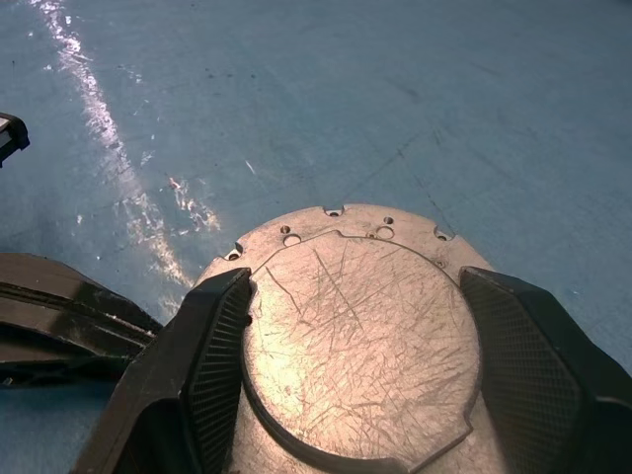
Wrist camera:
depth at the surface at x=146, y=157: 18.6 centimeters
distance from camera to the closed lid at x=361, y=340: 9.0 centimeters
depth to the surface at x=56, y=106: 20.4 centimeters
the surface at x=504, y=309 depth (from camera): 8.3 centimeters
camera depth of the surface at x=396, y=244: 10.8 centimeters
